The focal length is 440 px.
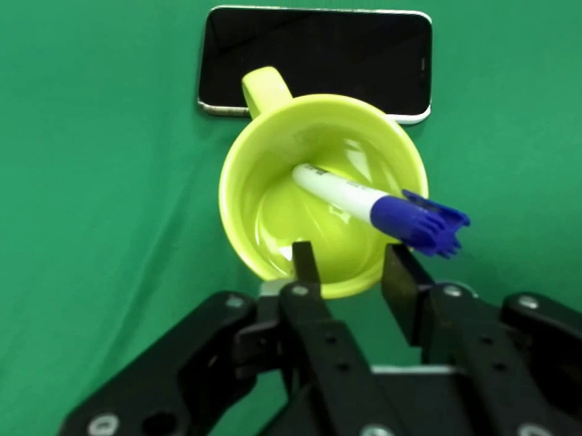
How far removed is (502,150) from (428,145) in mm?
45

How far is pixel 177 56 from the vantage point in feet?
0.970

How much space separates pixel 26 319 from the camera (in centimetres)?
26.6

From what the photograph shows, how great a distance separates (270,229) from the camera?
217mm

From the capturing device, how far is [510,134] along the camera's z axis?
0.282m

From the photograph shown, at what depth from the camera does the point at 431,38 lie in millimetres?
289

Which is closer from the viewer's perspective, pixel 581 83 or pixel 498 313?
pixel 498 313

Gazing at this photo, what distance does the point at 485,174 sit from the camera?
277 mm

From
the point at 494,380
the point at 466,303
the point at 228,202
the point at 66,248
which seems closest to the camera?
the point at 494,380

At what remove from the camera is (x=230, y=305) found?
0.116m

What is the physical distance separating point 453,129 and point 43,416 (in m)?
0.303

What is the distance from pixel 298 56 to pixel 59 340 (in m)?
0.232

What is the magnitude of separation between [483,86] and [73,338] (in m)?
0.299

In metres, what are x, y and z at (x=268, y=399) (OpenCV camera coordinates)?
(-0.013, 0.105, 0.255)

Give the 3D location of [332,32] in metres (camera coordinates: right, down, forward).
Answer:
(0.027, -0.120, 0.290)

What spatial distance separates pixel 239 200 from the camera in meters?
0.190

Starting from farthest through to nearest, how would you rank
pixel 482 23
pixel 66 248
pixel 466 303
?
pixel 482 23 > pixel 66 248 > pixel 466 303

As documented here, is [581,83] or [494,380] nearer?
[494,380]

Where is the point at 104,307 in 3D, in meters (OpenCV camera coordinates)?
(-0.114, 0.055, 0.266)

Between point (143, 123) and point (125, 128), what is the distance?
0.012 meters

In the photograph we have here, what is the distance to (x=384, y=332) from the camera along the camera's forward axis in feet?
0.855

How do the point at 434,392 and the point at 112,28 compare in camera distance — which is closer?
the point at 434,392

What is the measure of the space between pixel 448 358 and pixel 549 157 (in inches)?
8.78
